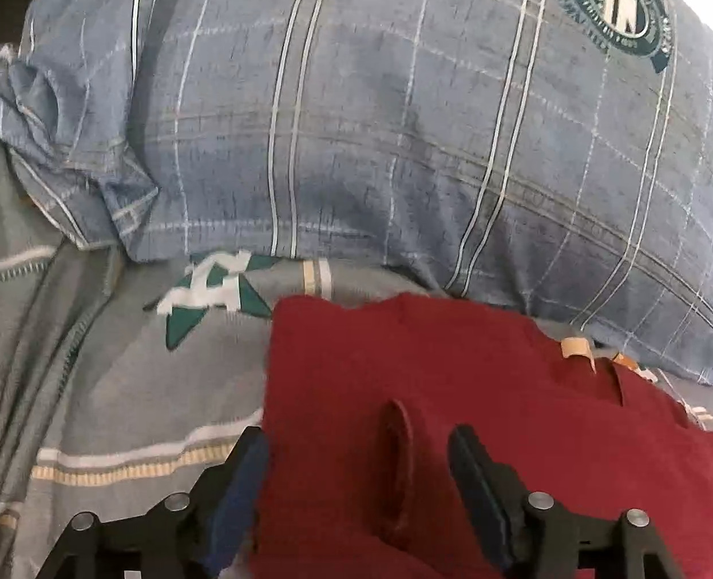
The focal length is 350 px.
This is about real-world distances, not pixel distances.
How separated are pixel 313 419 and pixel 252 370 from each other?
5.8 cm

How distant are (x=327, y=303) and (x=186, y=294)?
9.5 cm

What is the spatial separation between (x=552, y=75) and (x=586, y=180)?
0.09 metres

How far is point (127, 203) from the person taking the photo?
221 mm

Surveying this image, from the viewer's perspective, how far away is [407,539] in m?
0.11

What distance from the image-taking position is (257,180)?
0.23 metres

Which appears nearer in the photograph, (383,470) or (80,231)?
(383,470)

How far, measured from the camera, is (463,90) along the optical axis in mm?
210

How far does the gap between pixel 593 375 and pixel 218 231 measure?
0.31m

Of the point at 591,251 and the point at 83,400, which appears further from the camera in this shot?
the point at 591,251

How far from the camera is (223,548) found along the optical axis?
0.06 m

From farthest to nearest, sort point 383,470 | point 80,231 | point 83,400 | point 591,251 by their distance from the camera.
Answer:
point 591,251 → point 80,231 → point 83,400 → point 383,470

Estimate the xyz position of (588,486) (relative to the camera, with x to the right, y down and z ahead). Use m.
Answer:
(0.132, 0.104, 0.147)

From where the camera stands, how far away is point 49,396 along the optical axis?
0.14 metres

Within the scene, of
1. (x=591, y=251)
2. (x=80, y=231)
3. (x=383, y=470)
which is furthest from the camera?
(x=591, y=251)

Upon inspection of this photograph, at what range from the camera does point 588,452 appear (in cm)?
16.3

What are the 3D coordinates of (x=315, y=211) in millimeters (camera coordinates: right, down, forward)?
(-28, -55, 245)

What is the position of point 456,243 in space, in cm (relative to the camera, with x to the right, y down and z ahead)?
(7.3, -3.5, 25.6)

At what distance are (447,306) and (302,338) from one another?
0.11m

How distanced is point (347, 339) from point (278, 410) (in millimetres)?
52

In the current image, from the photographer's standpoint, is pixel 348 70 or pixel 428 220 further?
pixel 428 220

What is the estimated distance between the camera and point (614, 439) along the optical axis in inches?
6.86

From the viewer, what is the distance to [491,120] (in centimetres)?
21.8
